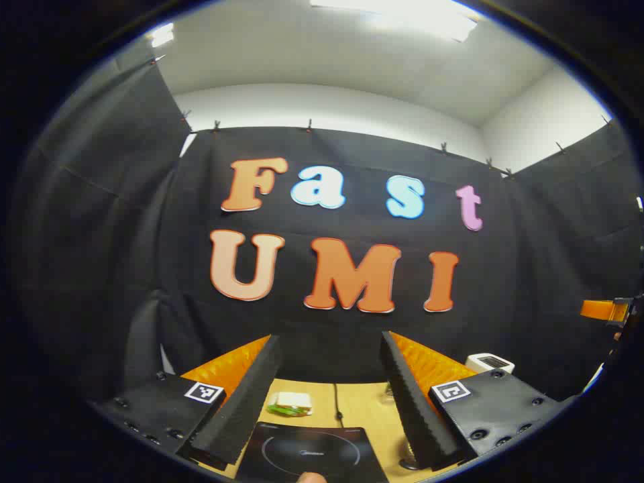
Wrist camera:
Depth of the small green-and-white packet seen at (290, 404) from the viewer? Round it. Approx. 19 inches.
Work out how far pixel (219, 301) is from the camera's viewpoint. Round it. Approx. 32 inches.
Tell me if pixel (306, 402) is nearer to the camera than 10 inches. No.
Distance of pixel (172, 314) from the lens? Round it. Approx. 30 inches.
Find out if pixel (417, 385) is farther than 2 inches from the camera Yes.
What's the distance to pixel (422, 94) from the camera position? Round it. Approx. 42 inches.
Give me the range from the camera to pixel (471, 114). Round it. Approx. 39 inches.
